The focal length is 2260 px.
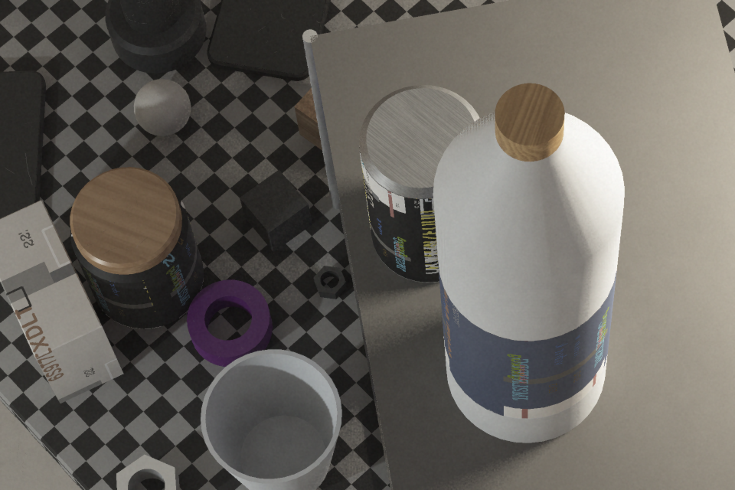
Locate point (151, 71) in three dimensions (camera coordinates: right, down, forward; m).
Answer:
(-0.154, -0.123, 1.605)

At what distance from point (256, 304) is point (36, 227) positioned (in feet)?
0.515

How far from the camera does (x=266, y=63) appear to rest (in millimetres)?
1601

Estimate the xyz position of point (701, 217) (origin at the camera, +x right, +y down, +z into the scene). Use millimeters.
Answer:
(190, -16, 1282)

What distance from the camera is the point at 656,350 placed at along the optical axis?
1.251 meters

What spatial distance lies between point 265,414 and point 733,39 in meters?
0.428

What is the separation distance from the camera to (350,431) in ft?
4.907

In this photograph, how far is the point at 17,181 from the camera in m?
1.575

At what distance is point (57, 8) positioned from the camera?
5.374 feet

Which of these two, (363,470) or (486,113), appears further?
(363,470)

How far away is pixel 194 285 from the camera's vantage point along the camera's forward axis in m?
1.516

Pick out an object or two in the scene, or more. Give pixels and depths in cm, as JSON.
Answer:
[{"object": "nut", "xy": [330, 273], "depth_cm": 153.6}, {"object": "ball", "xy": [162, 107], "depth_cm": 155.8}]

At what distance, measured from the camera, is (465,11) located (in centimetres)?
134.4

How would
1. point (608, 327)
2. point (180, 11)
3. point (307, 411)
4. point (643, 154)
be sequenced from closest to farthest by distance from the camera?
point (608, 327) → point (643, 154) → point (307, 411) → point (180, 11)

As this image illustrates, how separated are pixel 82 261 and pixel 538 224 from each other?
0.527 metres

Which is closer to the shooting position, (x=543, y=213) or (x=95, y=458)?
(x=543, y=213)

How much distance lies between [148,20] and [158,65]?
1.66 inches

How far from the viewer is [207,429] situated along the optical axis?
1415mm
